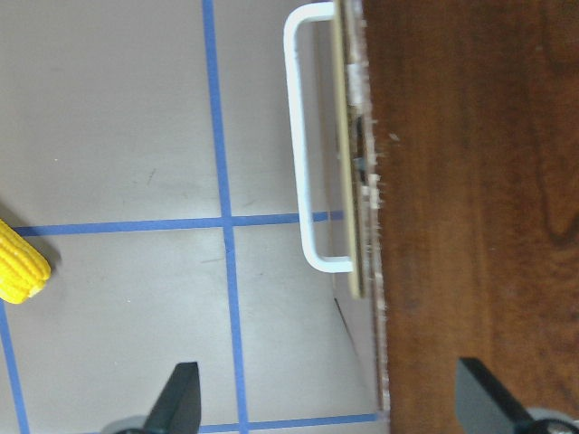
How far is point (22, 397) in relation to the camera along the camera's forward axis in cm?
45.6

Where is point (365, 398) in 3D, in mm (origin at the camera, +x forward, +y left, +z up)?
(478, -83, -205)

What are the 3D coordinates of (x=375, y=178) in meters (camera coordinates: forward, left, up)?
(0.206, -0.041, 0.020)

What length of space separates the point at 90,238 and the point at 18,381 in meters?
0.183

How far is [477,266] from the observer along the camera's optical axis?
0.710ft

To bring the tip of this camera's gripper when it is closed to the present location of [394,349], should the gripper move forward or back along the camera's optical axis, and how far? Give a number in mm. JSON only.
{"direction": "forward", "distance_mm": 63}

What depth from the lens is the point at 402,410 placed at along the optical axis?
230 mm

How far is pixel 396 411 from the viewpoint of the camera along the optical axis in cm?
23.1

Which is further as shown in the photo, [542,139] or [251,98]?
[251,98]

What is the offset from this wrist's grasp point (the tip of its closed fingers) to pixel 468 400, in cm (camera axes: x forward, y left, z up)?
(-2.6, -4.4, -0.1)

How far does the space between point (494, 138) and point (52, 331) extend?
0.454 meters

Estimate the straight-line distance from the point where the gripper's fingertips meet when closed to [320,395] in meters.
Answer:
0.345

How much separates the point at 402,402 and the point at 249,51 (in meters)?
0.327

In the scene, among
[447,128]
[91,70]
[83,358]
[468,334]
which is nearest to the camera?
[447,128]

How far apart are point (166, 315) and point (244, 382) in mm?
114

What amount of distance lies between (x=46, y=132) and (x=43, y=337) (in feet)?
0.706

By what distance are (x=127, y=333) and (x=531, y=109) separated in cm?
41.9

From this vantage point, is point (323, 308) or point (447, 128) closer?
point (447, 128)

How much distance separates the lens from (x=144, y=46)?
0.394 metres

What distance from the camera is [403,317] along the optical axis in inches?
8.66

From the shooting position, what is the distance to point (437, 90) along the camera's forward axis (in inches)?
7.82

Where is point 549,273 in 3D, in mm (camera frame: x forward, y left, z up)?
(220, -136, -29)

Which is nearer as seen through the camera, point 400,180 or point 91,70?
point 400,180

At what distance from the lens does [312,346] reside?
1.515 ft

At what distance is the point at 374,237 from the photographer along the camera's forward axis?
8.38 inches

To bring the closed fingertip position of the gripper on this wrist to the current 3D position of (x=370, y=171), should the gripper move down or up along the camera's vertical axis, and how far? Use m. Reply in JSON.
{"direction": "up", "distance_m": 0.081}

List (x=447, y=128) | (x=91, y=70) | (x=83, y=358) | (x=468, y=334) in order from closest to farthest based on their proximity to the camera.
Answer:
1. (x=447, y=128)
2. (x=468, y=334)
3. (x=91, y=70)
4. (x=83, y=358)
